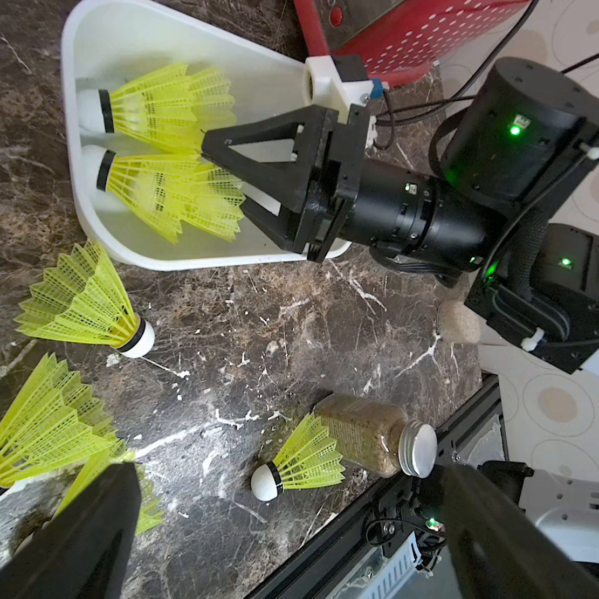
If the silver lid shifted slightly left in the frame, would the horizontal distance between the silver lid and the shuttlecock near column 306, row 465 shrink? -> yes
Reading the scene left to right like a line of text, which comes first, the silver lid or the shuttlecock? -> the shuttlecock
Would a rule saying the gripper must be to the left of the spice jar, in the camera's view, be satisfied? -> yes
